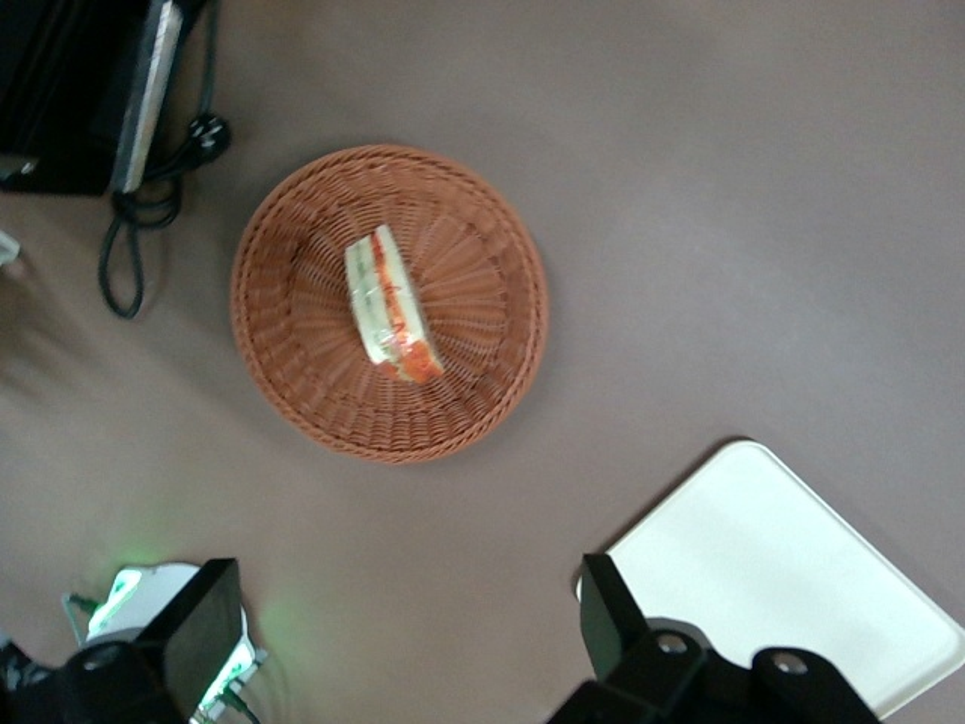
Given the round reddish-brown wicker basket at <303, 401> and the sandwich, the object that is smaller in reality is the sandwich.
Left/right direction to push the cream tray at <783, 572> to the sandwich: left.
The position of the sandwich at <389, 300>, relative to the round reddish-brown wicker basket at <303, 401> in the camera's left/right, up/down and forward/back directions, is 100mm to the right, 90mm up and 87mm back.
